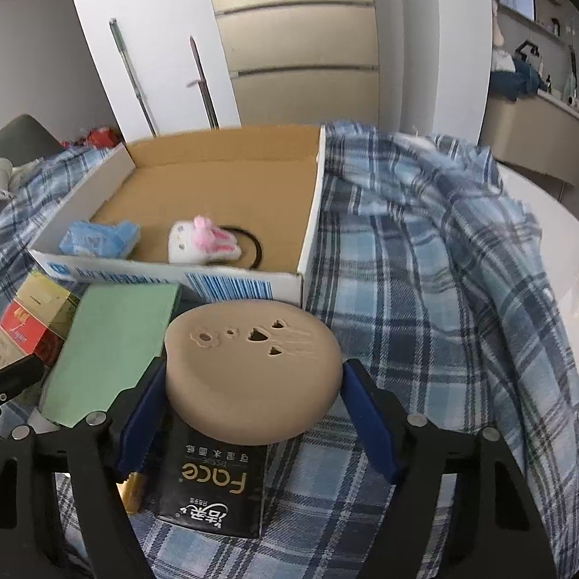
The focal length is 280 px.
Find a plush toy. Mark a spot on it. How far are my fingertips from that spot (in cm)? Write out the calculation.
Where the fingertips would meet: pixel (255, 365), depth ≈ 12.9 cm
Plush toy: pixel (204, 247), depth ≈ 17.7 cm
Forward = object depth - fingertip depth = 17.7 - 12.9 = 4.8 cm
Right of the fingertips ≈ -3.2 cm
Down from the fingertips ≈ -6.2 cm
Straight-line distance = sqrt(forward^2 + right^2 + down^2) = sqrt(4.8^2 + (-3.2)^2 + (-6.2)^2) = 8.5 cm
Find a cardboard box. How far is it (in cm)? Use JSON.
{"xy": [312, 210], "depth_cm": 15.9}
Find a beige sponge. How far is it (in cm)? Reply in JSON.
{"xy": [255, 372], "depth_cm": 10.6}
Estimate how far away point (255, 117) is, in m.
0.920
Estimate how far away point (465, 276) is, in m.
0.151
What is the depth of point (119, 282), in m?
0.187
